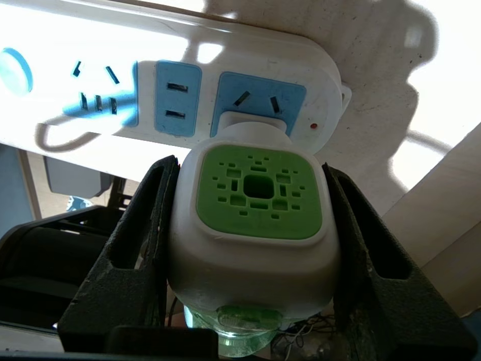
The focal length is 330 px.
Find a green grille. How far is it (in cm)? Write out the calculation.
Location: (258, 200)
Opposite edges: (198, 186), (319, 199)
Size in pixels = sqrt((319 - 198)**2 + (199 - 186)**2) = 122 px
True size ~ 3.3 cm
Depth = focal length * true size / size in pixels = 330 * 3.3 / 122 = 8.9 cm
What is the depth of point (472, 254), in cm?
123.5
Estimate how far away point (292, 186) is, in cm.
9.2
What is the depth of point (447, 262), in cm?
133.5
